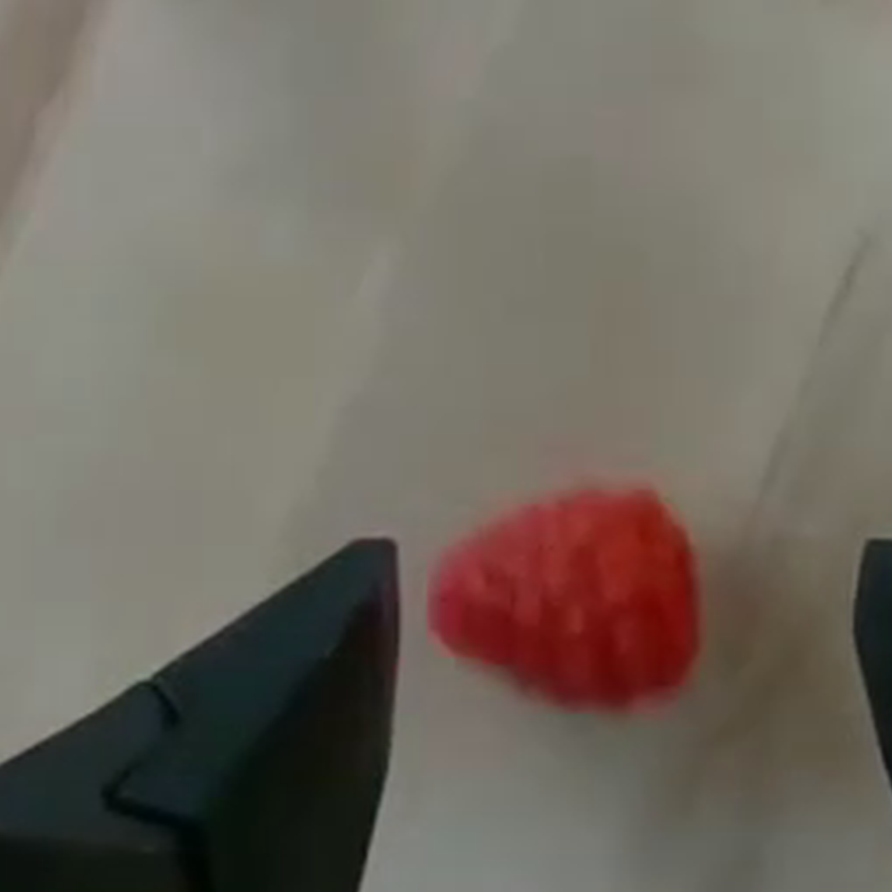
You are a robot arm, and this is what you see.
the red raspberry z distance from camera: 0.12 metres.
width of the red raspberry: 0.03 metres.
